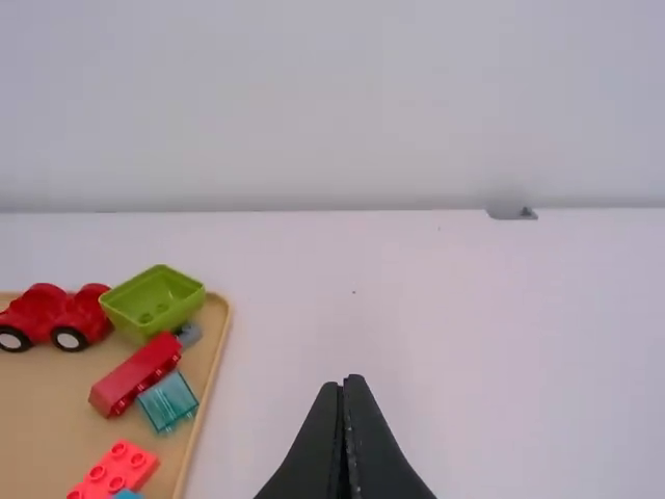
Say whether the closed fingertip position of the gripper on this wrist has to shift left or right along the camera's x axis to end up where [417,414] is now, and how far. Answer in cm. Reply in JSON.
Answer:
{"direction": "right", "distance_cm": 5.6}

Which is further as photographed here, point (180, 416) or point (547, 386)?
point (547, 386)

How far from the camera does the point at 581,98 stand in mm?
515

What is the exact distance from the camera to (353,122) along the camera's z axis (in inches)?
20.67

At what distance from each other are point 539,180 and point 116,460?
0.585m

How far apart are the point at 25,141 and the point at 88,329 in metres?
0.349

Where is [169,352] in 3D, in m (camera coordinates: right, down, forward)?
(-0.130, 0.076, 0.307)

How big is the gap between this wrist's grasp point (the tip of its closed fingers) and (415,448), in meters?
0.214

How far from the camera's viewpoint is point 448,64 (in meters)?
0.488

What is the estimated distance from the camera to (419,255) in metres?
0.475

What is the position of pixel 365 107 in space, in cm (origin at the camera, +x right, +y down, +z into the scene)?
(3.0, -18.5, 51.5)

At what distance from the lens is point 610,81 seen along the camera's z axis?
1.654ft

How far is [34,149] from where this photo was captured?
53.2 cm

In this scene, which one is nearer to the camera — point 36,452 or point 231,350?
point 36,452

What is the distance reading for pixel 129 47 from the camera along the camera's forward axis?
0.467 m

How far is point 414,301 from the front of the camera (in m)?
0.405

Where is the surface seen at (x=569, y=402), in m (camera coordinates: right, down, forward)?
(0.175, 0.114, 0.307)

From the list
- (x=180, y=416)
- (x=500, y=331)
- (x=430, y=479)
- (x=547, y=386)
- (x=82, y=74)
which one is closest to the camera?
(x=430, y=479)

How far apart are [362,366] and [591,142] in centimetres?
45.9

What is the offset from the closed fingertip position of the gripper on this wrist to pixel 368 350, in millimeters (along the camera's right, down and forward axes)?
(23, 50, 256)

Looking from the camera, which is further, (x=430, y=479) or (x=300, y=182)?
(x=300, y=182)

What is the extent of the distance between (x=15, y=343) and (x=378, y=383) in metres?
0.305

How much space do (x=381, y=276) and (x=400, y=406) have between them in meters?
0.164

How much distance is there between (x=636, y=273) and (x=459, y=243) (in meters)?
0.193

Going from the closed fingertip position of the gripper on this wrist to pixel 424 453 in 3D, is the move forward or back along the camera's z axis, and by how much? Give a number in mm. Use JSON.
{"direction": "forward", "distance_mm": 180}

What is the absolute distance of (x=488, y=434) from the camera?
28.7cm

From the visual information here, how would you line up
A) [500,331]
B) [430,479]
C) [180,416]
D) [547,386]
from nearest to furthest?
[430,479] → [180,416] → [547,386] → [500,331]
